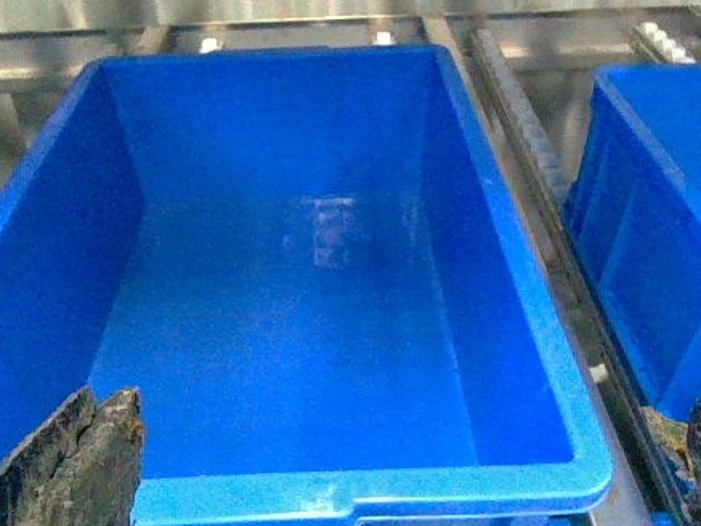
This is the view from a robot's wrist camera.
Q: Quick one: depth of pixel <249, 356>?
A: About 0.560 m from the camera.
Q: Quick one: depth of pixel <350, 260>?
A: About 0.668 m from the camera.
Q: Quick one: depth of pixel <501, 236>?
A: About 0.421 m from the camera.
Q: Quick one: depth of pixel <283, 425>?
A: About 0.502 m from the camera.
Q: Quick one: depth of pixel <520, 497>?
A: About 0.273 m from the camera.
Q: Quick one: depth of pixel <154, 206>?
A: About 0.751 m from the camera.
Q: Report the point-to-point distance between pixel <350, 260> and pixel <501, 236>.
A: My estimate is 0.266 m.
